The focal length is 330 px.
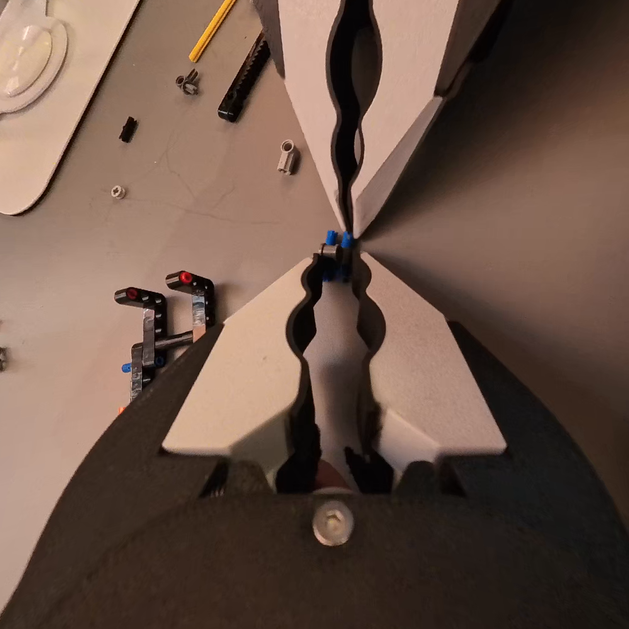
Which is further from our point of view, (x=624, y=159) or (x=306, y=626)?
(x=624, y=159)

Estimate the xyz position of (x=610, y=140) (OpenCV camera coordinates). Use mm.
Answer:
(119, -70, 120)

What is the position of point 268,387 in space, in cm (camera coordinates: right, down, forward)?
(-1.0, 1.6, 7.7)

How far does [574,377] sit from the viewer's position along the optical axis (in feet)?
0.378

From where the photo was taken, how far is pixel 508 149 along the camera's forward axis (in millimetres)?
133

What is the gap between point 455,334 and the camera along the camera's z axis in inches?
3.46

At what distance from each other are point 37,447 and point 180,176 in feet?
0.564

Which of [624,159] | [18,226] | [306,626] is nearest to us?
[306,626]

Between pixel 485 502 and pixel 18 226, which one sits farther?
pixel 18 226

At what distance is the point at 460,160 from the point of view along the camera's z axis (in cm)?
14.0

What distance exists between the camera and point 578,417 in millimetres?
114

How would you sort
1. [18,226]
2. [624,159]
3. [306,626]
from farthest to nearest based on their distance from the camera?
[18,226]
[624,159]
[306,626]

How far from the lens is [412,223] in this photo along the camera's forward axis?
0.145m

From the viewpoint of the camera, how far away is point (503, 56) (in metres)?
0.139

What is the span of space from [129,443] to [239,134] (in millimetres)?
176

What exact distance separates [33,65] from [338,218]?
11.24 inches

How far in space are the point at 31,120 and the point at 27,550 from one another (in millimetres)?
281

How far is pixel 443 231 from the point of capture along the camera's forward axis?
0.456ft

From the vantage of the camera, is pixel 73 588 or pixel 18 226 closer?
pixel 73 588

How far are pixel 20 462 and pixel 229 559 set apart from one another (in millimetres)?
223

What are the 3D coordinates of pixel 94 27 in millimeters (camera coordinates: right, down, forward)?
(-164, -218, 248)

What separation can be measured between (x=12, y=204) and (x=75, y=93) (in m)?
0.091

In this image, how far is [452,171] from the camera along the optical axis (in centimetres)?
14.1
